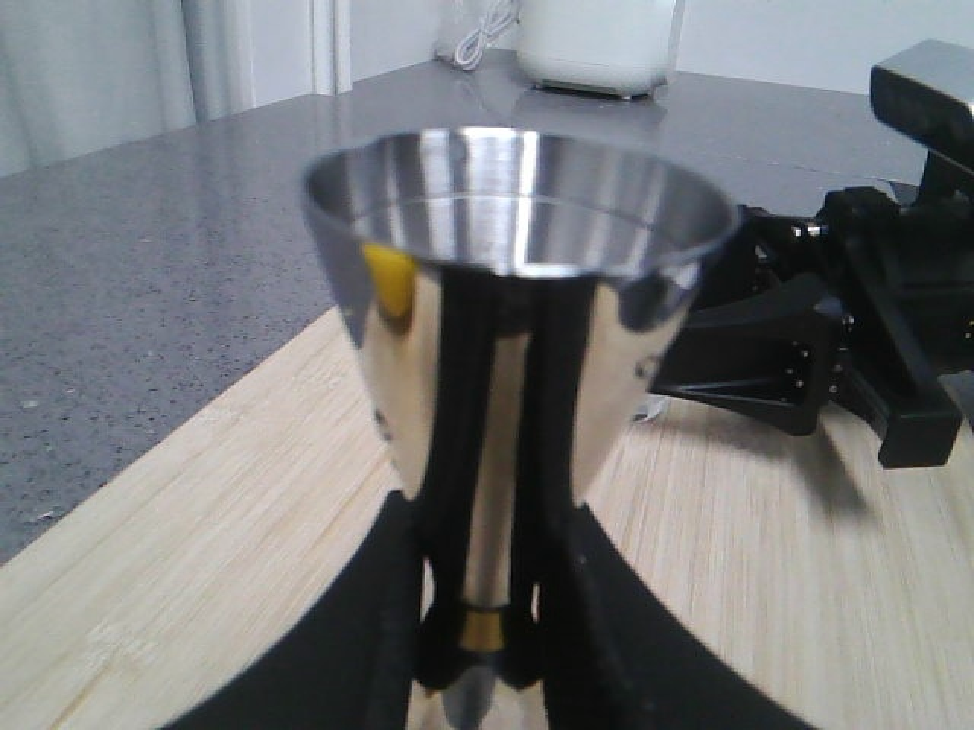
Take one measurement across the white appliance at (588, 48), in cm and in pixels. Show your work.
Physical span ≈ 20.3 cm
Edge pixels: (518, 48), (676, 48)
Span in the image = 676 − 518 = 158 px
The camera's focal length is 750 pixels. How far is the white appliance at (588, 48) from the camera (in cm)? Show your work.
Depth = focal length × physical span / span in the image = 750 × 20.3 / 158 = 96.4 cm
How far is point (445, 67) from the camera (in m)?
1.105
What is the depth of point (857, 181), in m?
0.715
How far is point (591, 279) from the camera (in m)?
0.063
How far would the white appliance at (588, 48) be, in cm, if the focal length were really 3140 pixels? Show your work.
Depth = focal length × physical span / span in the image = 3140 × 20.3 / 158 = 403.4 cm
